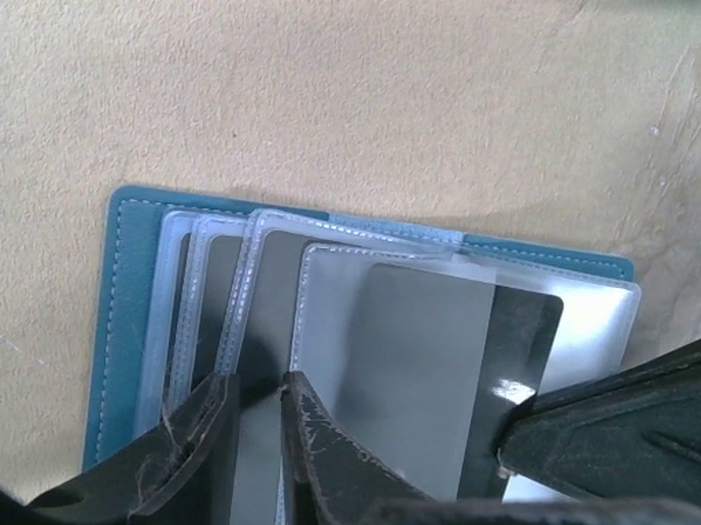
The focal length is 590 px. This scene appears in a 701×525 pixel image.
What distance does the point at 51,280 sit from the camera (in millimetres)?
135

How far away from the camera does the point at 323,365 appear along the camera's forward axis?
16.0 cm

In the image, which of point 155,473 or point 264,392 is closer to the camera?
point 155,473

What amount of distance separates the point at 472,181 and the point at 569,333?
6.0 cm

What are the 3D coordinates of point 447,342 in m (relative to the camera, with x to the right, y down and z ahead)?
(0.028, 0.023, 0.173)

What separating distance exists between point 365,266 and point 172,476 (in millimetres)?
91

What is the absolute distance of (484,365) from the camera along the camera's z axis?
178 millimetres

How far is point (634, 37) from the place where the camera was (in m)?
0.20

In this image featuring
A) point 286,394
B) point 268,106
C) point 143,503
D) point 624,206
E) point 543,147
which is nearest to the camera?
point 143,503

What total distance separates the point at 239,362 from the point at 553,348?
10.2 centimetres

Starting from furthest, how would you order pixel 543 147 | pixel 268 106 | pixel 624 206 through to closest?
pixel 624 206 > pixel 543 147 > pixel 268 106

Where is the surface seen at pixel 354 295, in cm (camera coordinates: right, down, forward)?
(0.1, 0.9, 16.0)

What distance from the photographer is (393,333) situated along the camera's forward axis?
166 millimetres

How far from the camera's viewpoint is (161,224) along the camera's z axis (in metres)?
0.14

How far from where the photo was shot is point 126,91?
0.14m

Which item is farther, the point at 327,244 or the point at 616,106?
the point at 616,106

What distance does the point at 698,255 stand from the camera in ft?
0.80

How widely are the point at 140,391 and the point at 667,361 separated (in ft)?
0.46

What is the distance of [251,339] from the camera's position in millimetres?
152

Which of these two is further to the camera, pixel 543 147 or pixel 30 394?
pixel 543 147

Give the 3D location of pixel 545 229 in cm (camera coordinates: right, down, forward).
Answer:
(6.4, -1.1, 20.3)

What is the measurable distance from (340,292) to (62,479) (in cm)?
8.9

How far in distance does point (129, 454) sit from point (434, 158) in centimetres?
12.4
